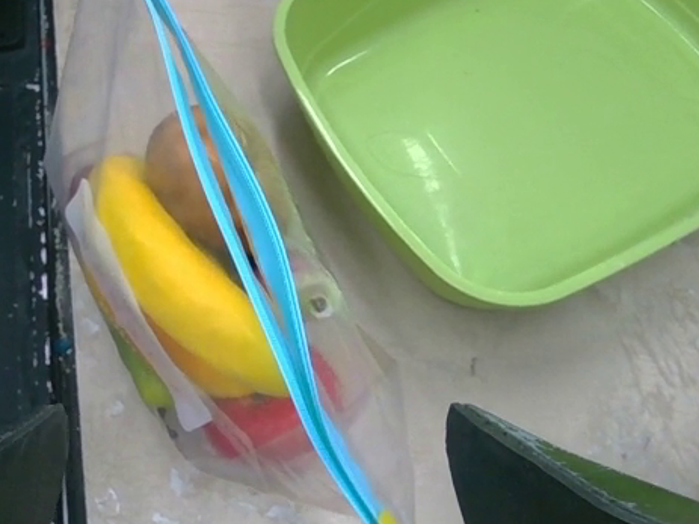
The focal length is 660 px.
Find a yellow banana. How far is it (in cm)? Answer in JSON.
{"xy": [193, 299], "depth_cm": 27.5}
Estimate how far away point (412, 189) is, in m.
0.474
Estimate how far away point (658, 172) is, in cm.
47.8
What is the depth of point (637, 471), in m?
0.400
